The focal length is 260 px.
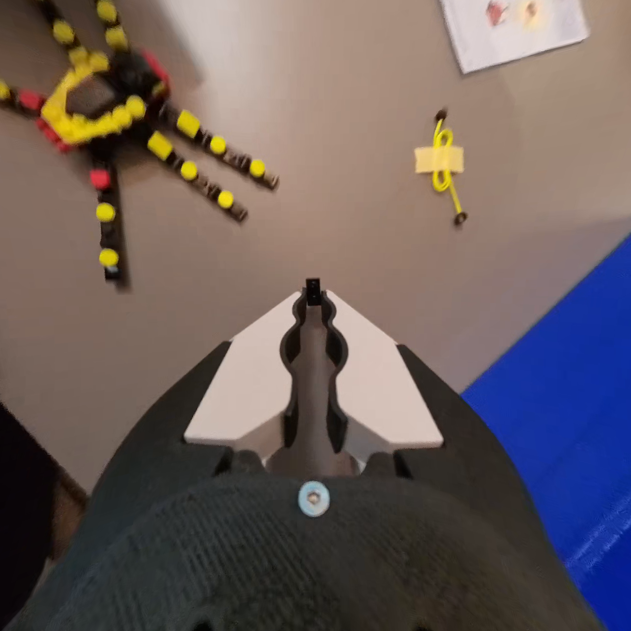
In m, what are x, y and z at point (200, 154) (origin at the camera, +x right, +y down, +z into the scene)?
(-0.067, -0.094, 0.154)

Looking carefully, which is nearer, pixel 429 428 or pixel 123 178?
pixel 429 428

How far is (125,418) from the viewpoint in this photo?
154mm

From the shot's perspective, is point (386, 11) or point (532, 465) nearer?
point (532, 465)

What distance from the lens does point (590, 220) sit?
0.649ft

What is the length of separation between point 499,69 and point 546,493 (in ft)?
0.83

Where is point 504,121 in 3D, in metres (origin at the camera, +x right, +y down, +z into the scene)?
(0.131, -0.134, 0.183)

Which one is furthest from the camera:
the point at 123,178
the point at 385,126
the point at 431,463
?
the point at 385,126

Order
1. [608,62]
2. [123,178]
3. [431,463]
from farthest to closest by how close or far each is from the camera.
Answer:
[608,62]
[123,178]
[431,463]

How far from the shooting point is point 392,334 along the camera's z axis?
17.8cm

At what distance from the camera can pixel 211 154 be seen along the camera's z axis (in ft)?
0.51

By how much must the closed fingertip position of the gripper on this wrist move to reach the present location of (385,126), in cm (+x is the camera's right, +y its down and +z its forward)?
(4.5, -10.7, 1.8)

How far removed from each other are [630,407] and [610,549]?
0.20 metres

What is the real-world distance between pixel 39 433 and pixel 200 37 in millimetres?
241

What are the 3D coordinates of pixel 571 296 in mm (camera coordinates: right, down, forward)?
(186, -14, 193)

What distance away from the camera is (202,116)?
6.04 inches

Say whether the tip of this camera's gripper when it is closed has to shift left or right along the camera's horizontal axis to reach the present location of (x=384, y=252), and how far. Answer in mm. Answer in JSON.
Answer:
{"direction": "right", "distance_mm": 45}

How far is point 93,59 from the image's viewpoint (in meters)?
0.13

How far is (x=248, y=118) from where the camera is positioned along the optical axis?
6.20 inches

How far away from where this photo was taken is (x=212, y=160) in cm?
15.5

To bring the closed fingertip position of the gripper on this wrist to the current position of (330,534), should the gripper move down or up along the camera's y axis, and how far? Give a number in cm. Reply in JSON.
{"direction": "down", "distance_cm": 5.2}

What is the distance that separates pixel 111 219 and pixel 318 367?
14.3 centimetres

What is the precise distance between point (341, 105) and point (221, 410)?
0.617ft

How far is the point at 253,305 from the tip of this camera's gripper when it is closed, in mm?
40

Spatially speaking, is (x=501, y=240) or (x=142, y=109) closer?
(x=142, y=109)

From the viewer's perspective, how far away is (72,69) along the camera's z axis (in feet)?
0.47

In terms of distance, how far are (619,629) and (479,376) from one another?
177 millimetres
